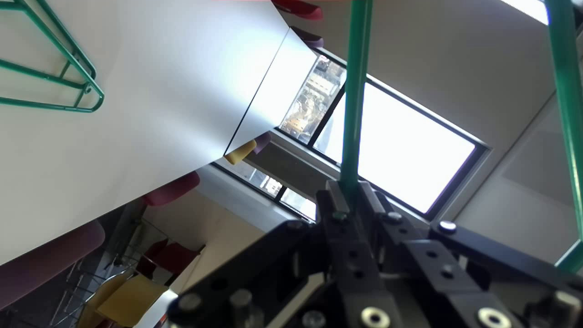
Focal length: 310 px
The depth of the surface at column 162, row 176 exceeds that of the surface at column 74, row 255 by 1.1 feet.
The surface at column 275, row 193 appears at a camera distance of 13.6 feet.
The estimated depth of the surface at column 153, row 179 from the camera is 3.4 feet.
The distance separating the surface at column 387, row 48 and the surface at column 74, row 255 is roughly 10.8 feet.
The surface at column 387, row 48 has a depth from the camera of 10.8 feet.
